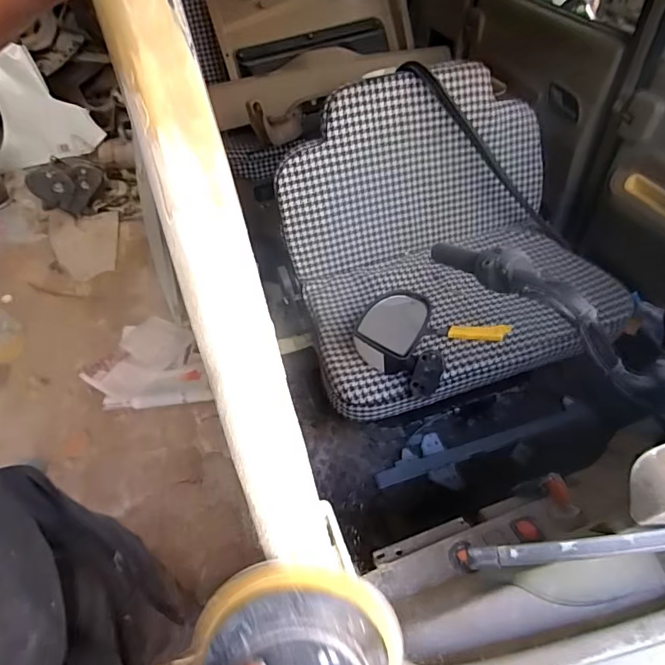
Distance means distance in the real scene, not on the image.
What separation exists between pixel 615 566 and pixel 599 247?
97.0cm

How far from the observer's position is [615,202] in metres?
1.083

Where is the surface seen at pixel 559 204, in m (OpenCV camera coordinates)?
(0.631, -0.356, 1.278)

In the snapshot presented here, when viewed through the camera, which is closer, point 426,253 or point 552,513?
point 552,513

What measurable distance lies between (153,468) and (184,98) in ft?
4.745

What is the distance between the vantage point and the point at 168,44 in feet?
0.717

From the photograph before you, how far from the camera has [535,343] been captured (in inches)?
37.68

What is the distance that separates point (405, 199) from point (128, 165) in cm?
206.6

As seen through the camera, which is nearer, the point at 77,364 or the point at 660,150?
the point at 660,150

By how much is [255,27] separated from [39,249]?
55.59 inches

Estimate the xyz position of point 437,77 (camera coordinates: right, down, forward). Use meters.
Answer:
(0.227, -0.550, 0.994)

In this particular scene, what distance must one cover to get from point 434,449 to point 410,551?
667 mm

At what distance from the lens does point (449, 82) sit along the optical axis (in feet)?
3.300

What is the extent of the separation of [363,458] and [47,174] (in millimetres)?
1997

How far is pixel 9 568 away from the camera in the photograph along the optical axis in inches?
11.38

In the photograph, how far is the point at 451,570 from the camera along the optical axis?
0.471m

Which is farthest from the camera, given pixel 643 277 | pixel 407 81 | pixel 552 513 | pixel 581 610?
pixel 643 277

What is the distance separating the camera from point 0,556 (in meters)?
0.288

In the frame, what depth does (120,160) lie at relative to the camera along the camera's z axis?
100.81 inches

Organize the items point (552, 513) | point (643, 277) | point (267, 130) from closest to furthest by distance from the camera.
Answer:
point (552, 513)
point (643, 277)
point (267, 130)

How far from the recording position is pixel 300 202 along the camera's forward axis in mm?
1041

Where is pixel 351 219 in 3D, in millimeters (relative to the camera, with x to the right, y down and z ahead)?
(46, -268, 1096)

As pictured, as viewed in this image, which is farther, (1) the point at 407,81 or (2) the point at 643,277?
(2) the point at 643,277
